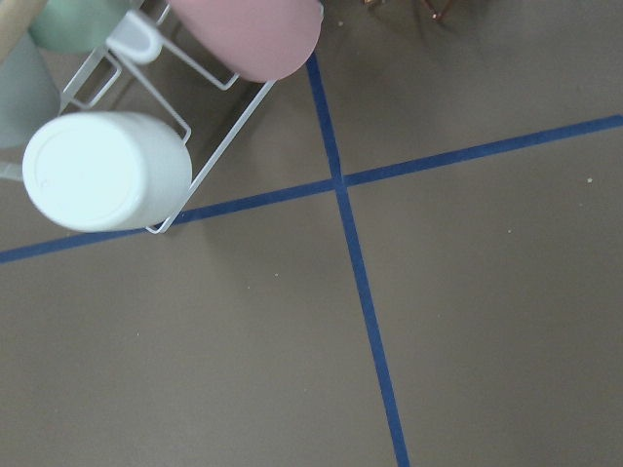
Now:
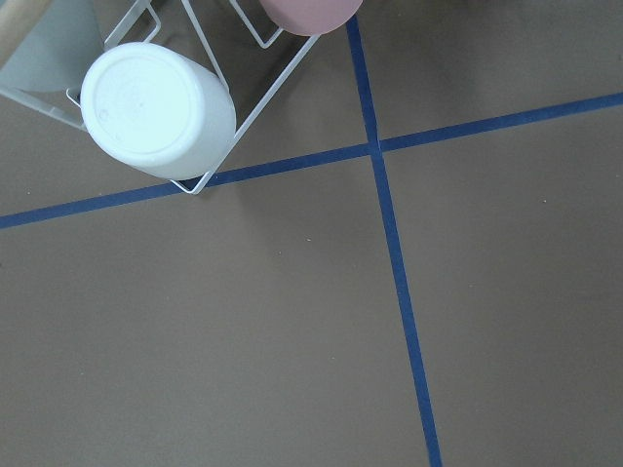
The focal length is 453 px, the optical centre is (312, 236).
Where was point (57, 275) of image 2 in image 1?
[28, 316]
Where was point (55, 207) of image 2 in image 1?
[24, 249]
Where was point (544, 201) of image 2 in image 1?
[507, 232]
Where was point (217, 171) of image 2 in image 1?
[183, 210]
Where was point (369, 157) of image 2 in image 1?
[333, 192]
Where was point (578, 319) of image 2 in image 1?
[545, 348]
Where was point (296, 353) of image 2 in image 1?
[267, 388]
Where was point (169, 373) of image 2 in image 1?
[141, 411]
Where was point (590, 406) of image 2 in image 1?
[559, 433]
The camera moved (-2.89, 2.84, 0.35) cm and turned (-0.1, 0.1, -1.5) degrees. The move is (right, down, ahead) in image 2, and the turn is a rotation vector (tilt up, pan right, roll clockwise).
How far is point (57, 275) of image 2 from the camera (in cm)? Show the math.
Same point in image 1: (28, 316)
Lens distortion: small
Corrected for the turn = (28, 316) rotated by (0.1, -0.1, 1.5) degrees = (25, 308)
Parallax in y = 308 - 275 = 33 px
Pixels from centre = 308 - 236 = 72 px
Depth = (focal length * move down - pixels from centre * move ahead) / parallax = (453 * 2.84 - 72 * 0.35) / 33 = (1286.52 - 25.2) / 33 = 1261.32 / 33 = 38.2 cm
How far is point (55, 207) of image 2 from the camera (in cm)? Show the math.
Same point in image 1: (24, 249)
Lens distortion: small
Corrected for the turn = (24, 249) rotated by (0.1, -0.1, 1.5) degrees = (23, 241)
Parallax in y = 241 - 207 = 34 px
Pixels from centre = 241 - 236 = 5 px
Depth = (focal length * move down - pixels from centre * move ahead) / parallax = (453 * 2.84 - 5 * 0.35) / 34 = (1286.52 - 1.75) / 34 = 1284.77 / 34 = 37.8 cm
